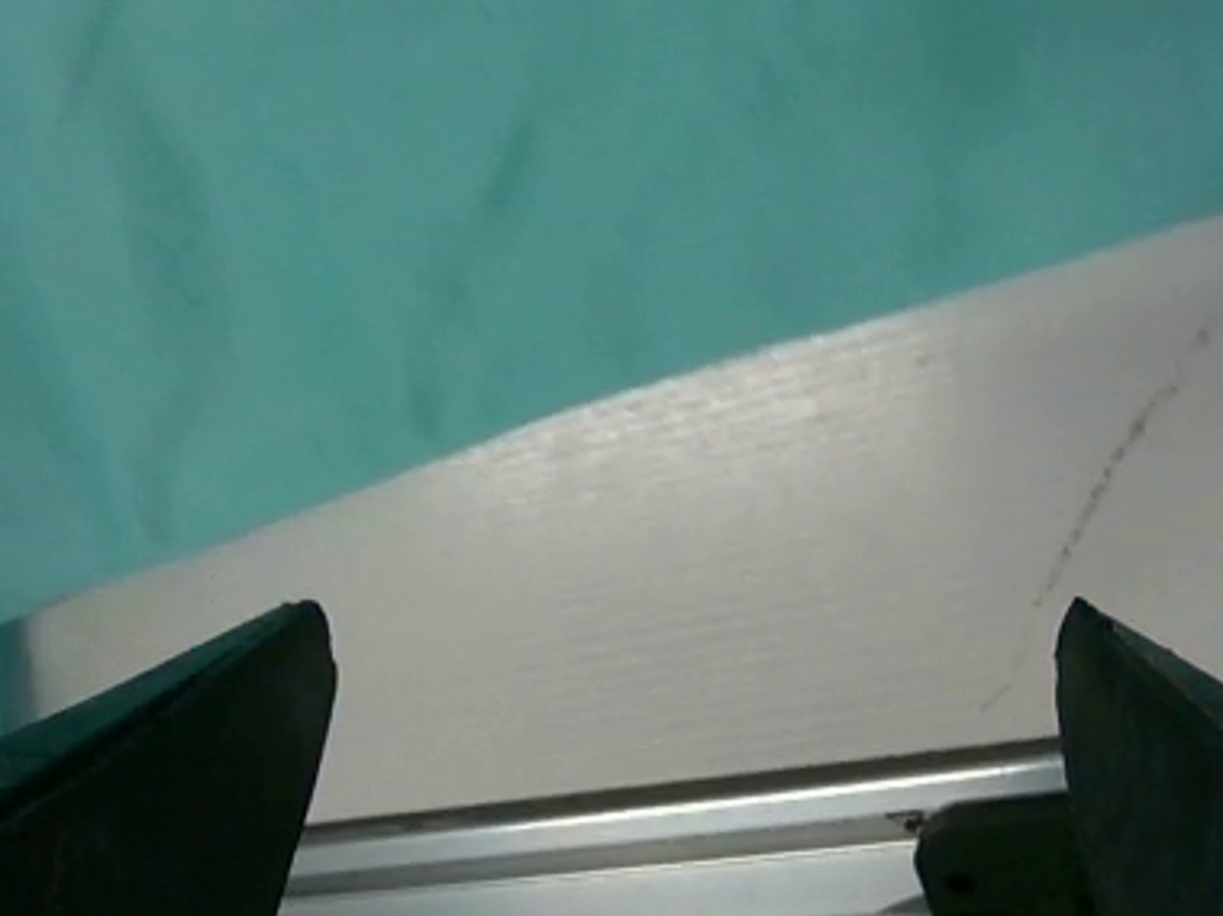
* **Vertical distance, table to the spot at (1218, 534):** 0.0 centimeters
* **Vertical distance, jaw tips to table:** 12.3 centimeters
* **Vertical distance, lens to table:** 24.4 centimeters
